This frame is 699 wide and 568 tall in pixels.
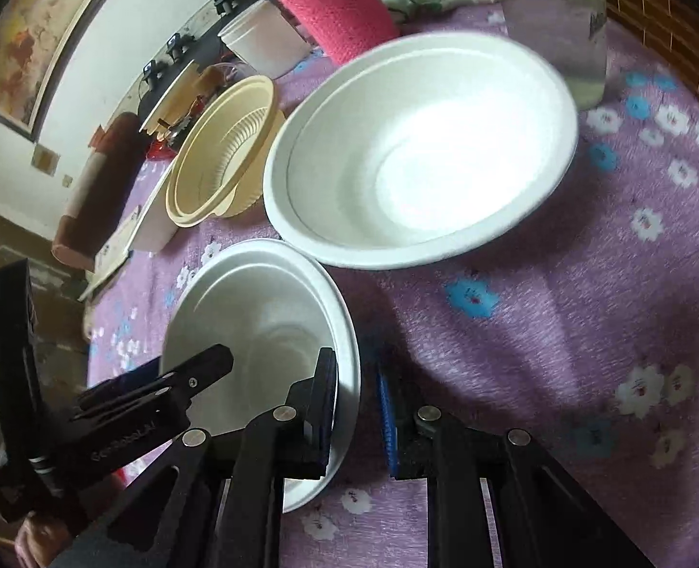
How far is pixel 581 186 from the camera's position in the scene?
0.110m

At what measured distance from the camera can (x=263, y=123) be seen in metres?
0.172

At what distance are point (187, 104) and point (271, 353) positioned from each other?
393mm

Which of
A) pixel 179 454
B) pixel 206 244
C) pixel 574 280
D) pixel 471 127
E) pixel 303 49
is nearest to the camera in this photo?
pixel 179 454

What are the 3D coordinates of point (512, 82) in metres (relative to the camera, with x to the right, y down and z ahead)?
(0.077, -0.096, 0.101)

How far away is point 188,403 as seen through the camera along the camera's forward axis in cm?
12.8

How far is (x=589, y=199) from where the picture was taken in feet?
0.349

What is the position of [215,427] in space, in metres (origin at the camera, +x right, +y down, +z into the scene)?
(-0.079, 0.084, 0.147)

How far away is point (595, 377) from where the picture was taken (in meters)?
0.087

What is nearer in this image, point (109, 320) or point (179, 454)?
point (179, 454)

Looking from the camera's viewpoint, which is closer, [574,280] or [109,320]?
[574,280]

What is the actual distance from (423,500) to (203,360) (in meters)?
0.133

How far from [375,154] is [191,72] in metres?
0.379

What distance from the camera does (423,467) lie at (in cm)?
6.4

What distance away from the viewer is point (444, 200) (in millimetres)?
139

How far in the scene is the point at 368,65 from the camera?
0.146 metres

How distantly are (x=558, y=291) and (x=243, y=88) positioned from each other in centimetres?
28.3

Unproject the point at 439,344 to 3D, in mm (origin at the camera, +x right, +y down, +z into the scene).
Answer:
(40, 27, 127)

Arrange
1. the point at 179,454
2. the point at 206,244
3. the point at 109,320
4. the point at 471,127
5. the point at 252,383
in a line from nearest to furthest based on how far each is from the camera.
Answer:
the point at 179,454 < the point at 471,127 < the point at 252,383 < the point at 206,244 < the point at 109,320

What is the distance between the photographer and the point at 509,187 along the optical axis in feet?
0.391

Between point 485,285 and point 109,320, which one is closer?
point 485,285

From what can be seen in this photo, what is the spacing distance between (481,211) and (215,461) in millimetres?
141

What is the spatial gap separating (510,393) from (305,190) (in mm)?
138
